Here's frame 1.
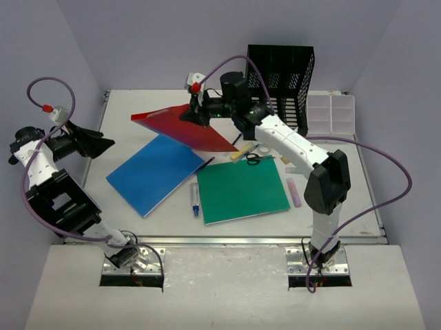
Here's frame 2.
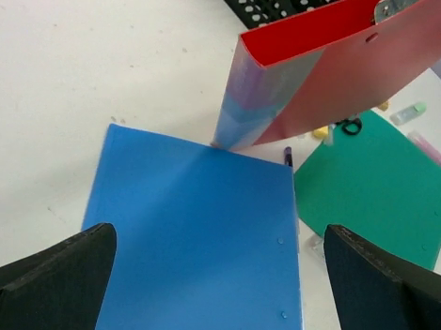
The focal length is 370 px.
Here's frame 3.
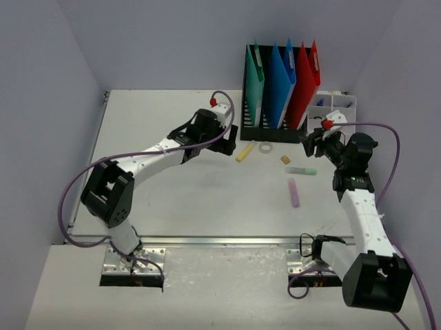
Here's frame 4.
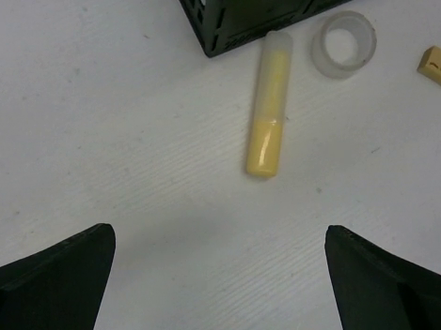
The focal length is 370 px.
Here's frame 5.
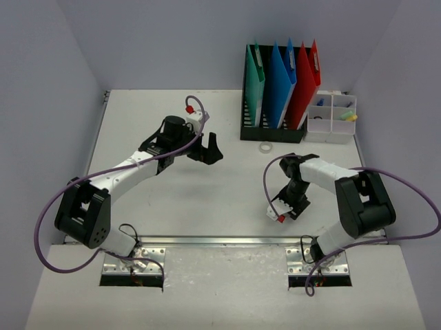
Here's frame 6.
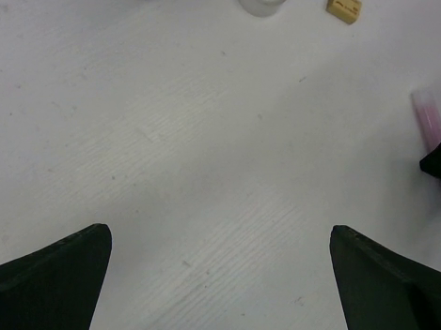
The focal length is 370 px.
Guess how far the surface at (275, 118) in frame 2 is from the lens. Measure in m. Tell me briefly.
Around 0.300 m.
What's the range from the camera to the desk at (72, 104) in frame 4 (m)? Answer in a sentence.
I'd say 0.281 m.
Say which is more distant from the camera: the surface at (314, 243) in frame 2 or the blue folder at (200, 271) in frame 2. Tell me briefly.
Probably the surface at (314, 243) in frame 2.
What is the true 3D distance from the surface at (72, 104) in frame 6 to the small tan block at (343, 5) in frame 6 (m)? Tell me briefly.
Straight line: 0.275 m.
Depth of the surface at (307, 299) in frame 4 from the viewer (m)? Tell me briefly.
Around 0.286 m.
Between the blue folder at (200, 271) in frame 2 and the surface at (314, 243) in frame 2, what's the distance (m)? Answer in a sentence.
They're about 0.169 m apart.
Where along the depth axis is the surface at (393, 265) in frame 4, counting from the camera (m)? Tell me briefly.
Looks like 0.095 m.
